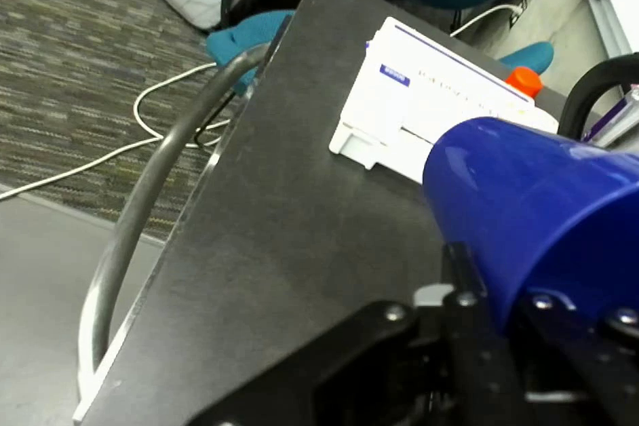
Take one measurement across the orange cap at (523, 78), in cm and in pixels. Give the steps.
Real span: about 5.2 cm
Edges: (512, 71), (540, 90)
Apparent span = sqrt((540 - 512)^2 + (90 - 71)^2) = 34 px
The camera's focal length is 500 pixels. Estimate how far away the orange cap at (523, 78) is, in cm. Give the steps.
Depth = focal length * real span / apparent span = 500 * 5.2 / 34 = 76.5 cm
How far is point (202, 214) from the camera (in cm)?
42.0
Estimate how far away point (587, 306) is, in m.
0.203
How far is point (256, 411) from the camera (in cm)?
8.7
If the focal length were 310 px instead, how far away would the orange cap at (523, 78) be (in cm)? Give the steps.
Depth = focal length * real span / apparent span = 310 * 5.2 / 34 = 47.4 cm
